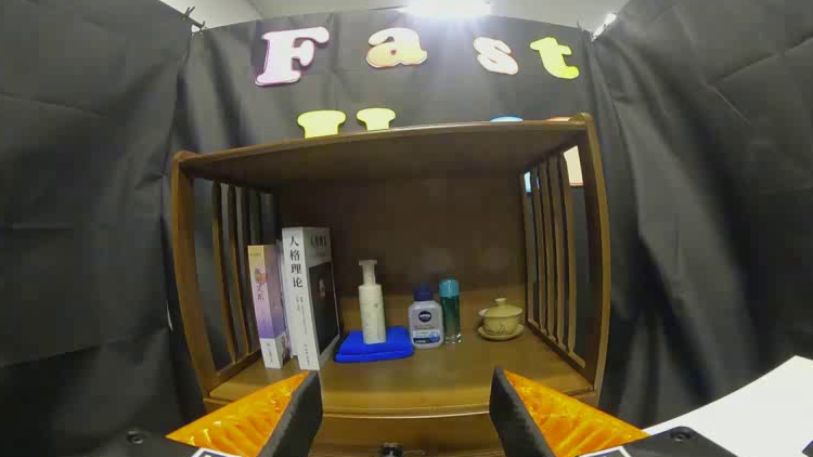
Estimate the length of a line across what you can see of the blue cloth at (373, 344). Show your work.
Real size ≈ 12.6 cm
Opposite edges: (338, 349), (410, 340)
Size in pixels = √((410 - 338)² + (349 - 340)²) = 73 px
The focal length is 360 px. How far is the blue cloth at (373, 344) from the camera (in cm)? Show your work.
Distance from the camera = focal length · real size / size in pixels = 360 · 12.6 / 73 = 62.1 cm
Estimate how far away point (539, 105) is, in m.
1.171
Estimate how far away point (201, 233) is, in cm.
89.0
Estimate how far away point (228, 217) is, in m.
0.539
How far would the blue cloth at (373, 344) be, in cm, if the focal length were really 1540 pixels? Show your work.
Distance from the camera = focal length · real size / size in pixels = 1540 · 12.6 / 73 = 265.8 cm
